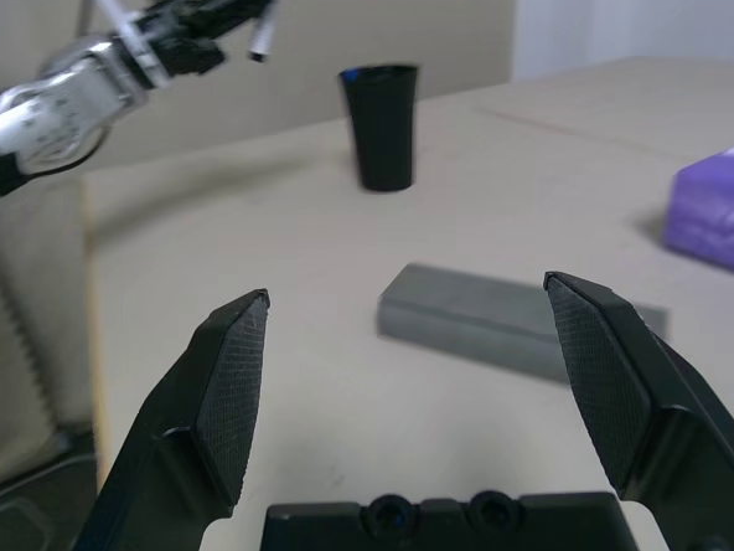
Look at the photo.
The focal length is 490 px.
Comparing point (125, 329) with point (412, 395), the object at greater depth is point (125, 329).
distance from point (19, 117) to point (125, 329) is roughly 16 centimetres
From point (728, 112) to point (163, 499) it is 81 centimetres.
Out of point (163, 499) and point (704, 152), closest to the camera is point (163, 499).
From where the picture was taken, point (728, 112) is about 65 centimetres away.
Comparing point (19, 117) with point (717, 99), the object at greater depth is point (717, 99).
In the real scene, point (412, 395) and point (717, 99) are separated by 73 centimetres, point to point.
